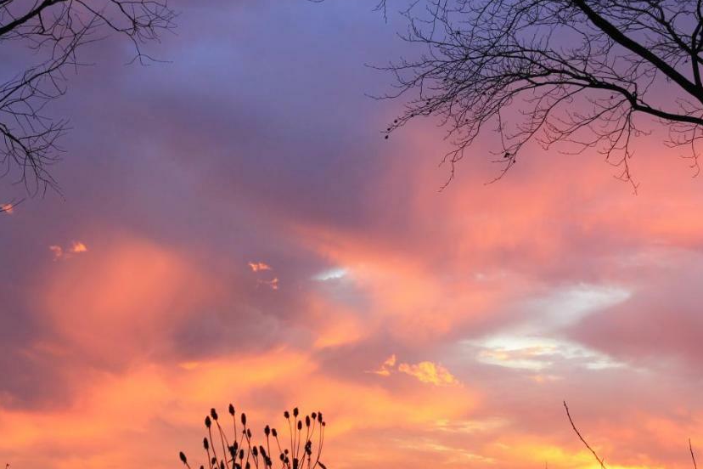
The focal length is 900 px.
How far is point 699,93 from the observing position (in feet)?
28.4

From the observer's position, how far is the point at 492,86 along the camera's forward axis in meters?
9.70

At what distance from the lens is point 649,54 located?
8847 millimetres

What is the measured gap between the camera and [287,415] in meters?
6.65
